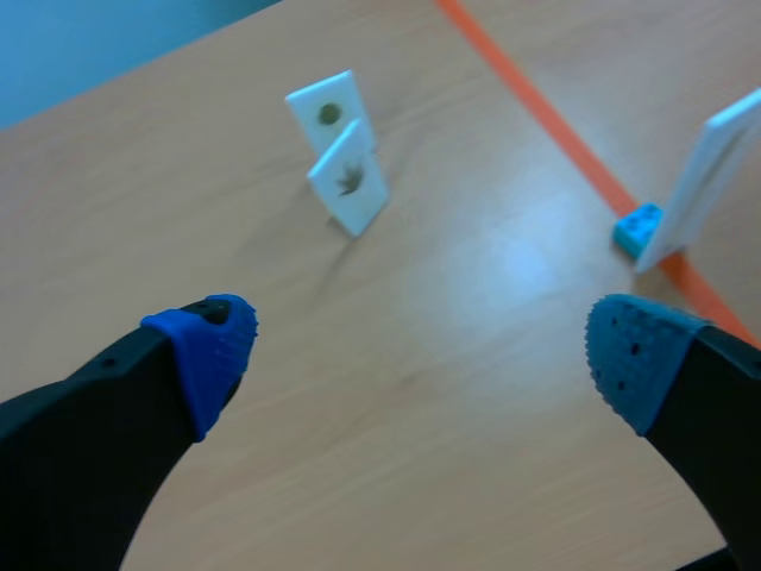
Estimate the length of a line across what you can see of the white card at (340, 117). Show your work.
Physical size ≈ 5.8 cm
Endpoints: (304, 131), (364, 108)
Size in the image = √((364 - 304)² + (131 - 108)²) = 64 px
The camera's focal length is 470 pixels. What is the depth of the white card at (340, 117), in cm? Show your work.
Depth = focal length · physical size / size in the image = 470 · 5.8 / 64 = 42.6 cm
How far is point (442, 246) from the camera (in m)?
0.399
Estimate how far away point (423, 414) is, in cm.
34.3
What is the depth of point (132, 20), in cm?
71.7
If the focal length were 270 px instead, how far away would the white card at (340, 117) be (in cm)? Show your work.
Depth = focal length · physical size / size in the image = 270 · 5.8 / 64 = 24.5 cm
